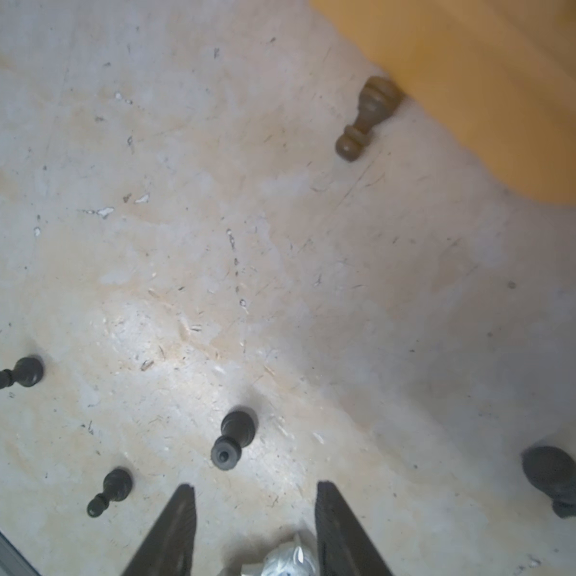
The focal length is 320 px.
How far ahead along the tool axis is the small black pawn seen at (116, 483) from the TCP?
5.1 cm in the pointing direction.
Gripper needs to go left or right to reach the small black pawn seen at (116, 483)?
I'm going with left.
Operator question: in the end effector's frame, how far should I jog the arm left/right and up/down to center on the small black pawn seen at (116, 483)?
You'd move 7.6 cm to the left and 7.0 cm down.
